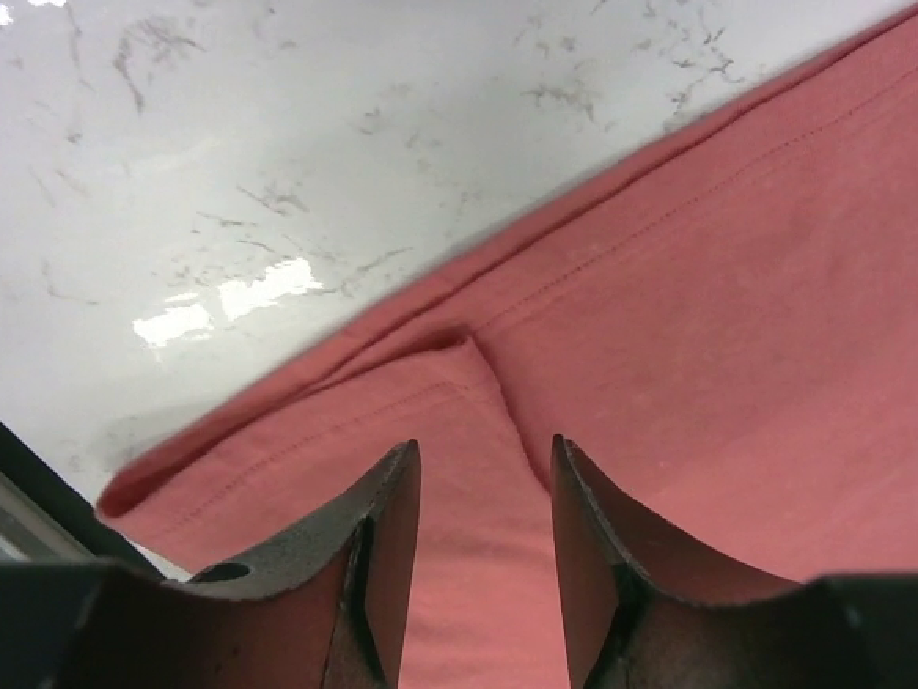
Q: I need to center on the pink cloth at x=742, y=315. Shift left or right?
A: Right.
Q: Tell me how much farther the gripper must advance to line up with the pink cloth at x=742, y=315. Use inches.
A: 2.5 in.
